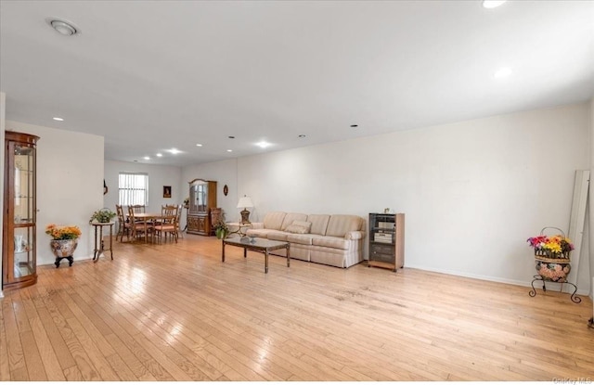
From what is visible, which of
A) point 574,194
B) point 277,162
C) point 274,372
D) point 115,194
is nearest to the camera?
point 274,372

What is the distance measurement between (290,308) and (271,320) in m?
0.35

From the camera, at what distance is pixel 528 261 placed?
153 inches

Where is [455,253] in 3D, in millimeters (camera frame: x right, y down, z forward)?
(2660, 1030, 4492)

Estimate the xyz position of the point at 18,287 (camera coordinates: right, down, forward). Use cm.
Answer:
(-375, 127, 359)

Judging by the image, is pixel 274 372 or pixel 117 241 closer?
pixel 274 372

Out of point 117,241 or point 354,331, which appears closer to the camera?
point 354,331

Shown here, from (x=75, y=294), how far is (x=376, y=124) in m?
5.05

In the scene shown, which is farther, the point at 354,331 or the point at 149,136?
the point at 149,136

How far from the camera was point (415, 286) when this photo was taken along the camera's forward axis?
12.8 feet

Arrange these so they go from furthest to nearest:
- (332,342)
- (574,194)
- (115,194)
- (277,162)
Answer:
(115,194) → (277,162) → (574,194) → (332,342)

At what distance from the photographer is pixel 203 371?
1.90m

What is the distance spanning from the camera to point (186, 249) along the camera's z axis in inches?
258

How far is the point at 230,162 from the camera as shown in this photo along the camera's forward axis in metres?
8.71

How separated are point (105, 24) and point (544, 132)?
5288 mm

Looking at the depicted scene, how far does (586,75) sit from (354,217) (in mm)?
3730

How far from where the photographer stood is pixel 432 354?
2152mm

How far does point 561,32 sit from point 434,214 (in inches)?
123

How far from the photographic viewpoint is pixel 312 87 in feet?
10.2

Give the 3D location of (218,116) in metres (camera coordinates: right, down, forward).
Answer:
(-1.25, -1.21, 4.24)

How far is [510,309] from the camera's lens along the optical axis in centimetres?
306

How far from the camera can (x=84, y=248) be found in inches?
211

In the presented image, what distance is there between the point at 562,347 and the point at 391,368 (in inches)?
62.9
